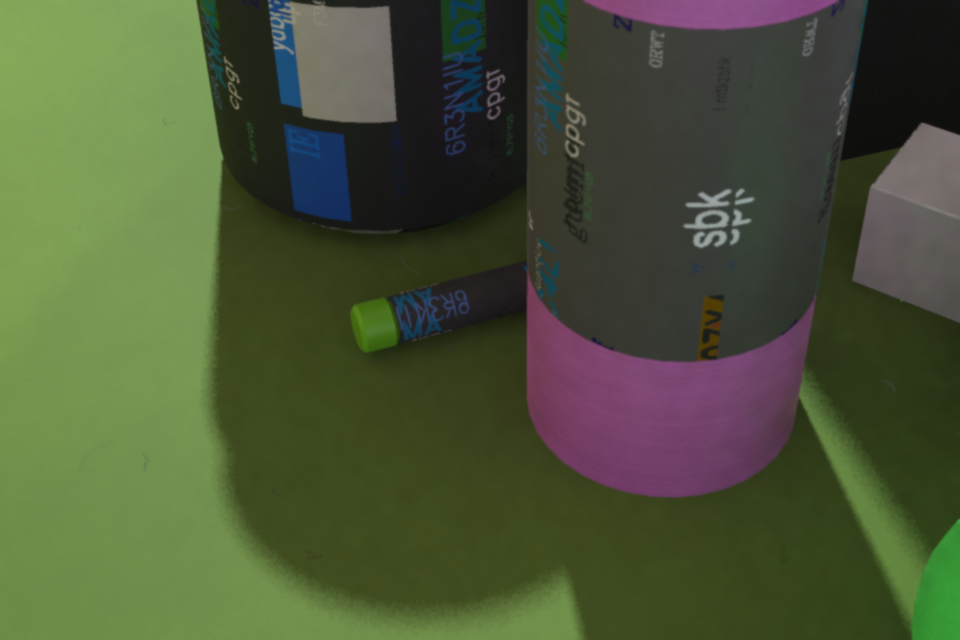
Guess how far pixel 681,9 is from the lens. 0.252 m
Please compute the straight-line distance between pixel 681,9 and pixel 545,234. 0.065 m
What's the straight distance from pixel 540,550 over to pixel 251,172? 0.130 m
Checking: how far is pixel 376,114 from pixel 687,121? 0.115 m
